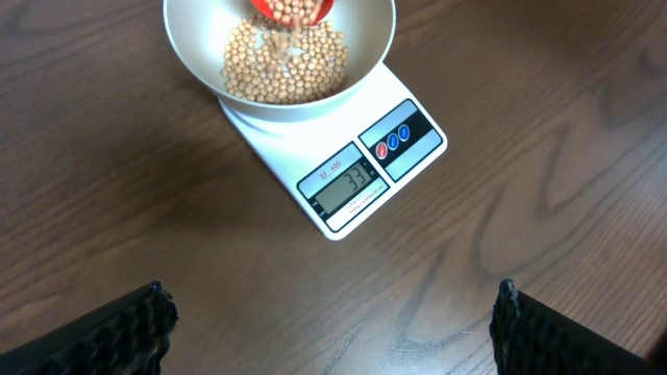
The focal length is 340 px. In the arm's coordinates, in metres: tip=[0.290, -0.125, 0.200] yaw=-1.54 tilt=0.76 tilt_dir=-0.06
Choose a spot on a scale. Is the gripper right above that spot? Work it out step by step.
Scale: at (344, 156)
Where the gripper would land: (312, 296)
Gap right in the image ≈ 0.025 m
Gap up in the image ≈ 0.120 m
Image right, in the arm's axes = (cos(yaw), sin(yaw)) = (cos(-1.54), sin(-1.54)) = (0.031, -1.000)
Image up, in the arm's axes = (-sin(yaw), cos(yaw)) = (1.000, 0.031)
Move = gap right * image right + gap up * image up = 0.025 * (0.031, -1.000) + 0.120 * (1.000, 0.031) = (0.121, -0.021) m
Goal = tip + move = (0.290, -0.125) + (0.121, -0.021) = (0.411, -0.146) m
Length of the move = sqrt(0.121^2 + (-0.021)^2) = 0.123 m
Lined up (within 0.02 m)? 0.123 >= 0.02, so no
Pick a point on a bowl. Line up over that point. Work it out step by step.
Bowl: at (202, 21)
Where the gripper would land: (312, 296)
Gap right in the image ≈ -0.098 m
Gap up in the image ≈ 0.211 m
Image right, in the arm's axes = (cos(yaw), sin(yaw)) = (cos(-1.54), sin(-1.54)) = (0.031, -1.000)
Image up, in the arm's axes = (-sin(yaw), cos(yaw)) = (1.000, 0.031)
Move = gap right * image right + gap up * image up = -0.098 * (0.031, -1.000) + 0.211 * (1.000, 0.031) = (0.208, 0.105) m
Goal = tip + move = (0.290, -0.125) + (0.208, 0.105) = (0.498, -0.020) m
Length of the move = sqrt(0.208^2 + 0.105^2) = 0.233 m
Lined up before the move (within 0.02 m)? 0.233 >= 0.02, so no
